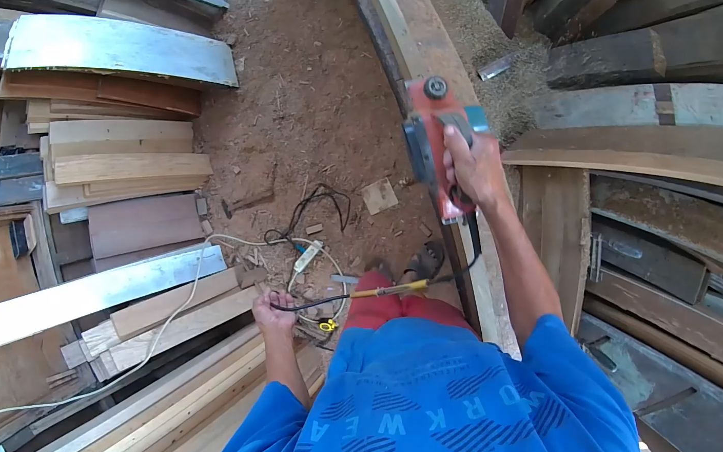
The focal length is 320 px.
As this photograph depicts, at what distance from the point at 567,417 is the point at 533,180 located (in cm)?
97.8

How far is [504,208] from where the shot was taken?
0.410m

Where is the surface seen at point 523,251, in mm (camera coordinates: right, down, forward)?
(224, 33, 397)

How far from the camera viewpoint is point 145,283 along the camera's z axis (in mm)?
1042

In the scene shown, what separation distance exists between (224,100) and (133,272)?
0.909 metres

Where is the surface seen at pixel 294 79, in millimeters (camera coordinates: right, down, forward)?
(-311, -697, 1362)

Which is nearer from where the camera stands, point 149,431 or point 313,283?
point 149,431

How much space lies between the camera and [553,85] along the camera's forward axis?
2.810ft

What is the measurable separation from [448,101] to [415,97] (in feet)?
0.219

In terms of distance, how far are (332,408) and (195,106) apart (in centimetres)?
155.2

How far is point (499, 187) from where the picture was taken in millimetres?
417

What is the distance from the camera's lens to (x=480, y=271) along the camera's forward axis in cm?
60.1

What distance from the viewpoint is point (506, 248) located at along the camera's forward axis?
1.356ft

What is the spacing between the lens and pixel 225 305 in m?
1.245

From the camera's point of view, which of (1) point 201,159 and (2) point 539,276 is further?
(1) point 201,159

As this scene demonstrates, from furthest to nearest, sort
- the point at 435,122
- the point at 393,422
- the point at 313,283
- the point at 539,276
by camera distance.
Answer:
the point at 313,283, the point at 435,122, the point at 539,276, the point at 393,422

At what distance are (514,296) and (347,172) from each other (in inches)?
40.75

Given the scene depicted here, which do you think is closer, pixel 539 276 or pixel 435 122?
pixel 539 276

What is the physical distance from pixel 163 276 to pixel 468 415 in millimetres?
1301

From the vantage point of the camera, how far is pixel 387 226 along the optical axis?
4.471 ft

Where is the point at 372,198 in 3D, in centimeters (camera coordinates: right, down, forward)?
(4.7, -11.7, 135.8)

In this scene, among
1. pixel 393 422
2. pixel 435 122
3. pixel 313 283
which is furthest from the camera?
pixel 313 283

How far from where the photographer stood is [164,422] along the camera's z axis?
73.2 cm
